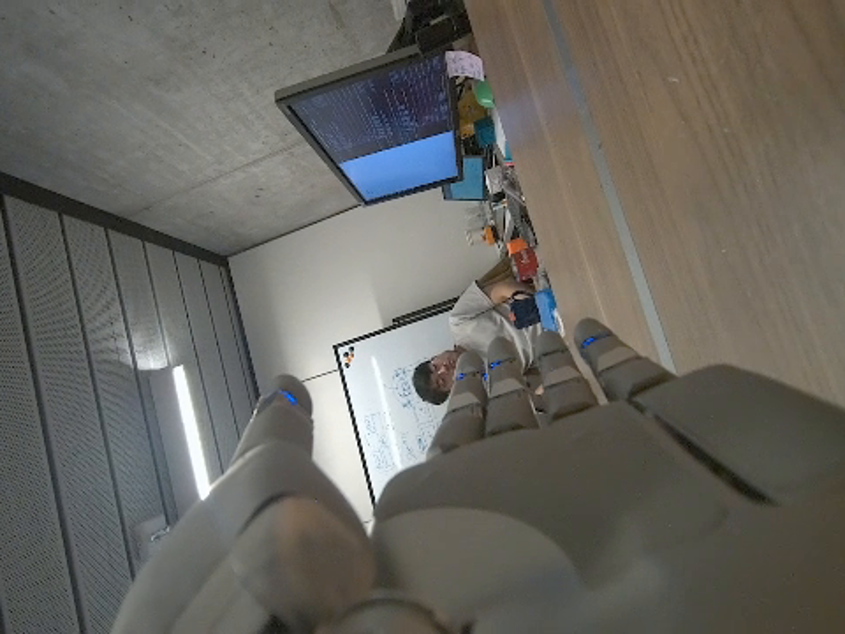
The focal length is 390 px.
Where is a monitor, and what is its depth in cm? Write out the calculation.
Pixel: (374, 113)
Opposite edges: (315, 150), (455, 107)
Apparent span = sqrt((455 - 315)^2 + (150 - 107)^2) = 146 px
True span ≈ 36.2 cm
Distance from the camera = focal length * true span / apparent span = 390 * 36.2 / 146 = 96.7 cm
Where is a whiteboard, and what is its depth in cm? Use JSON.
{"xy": [396, 421], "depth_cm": 206.0}
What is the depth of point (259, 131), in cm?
157.5
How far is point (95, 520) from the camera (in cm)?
136.8
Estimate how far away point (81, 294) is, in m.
1.556
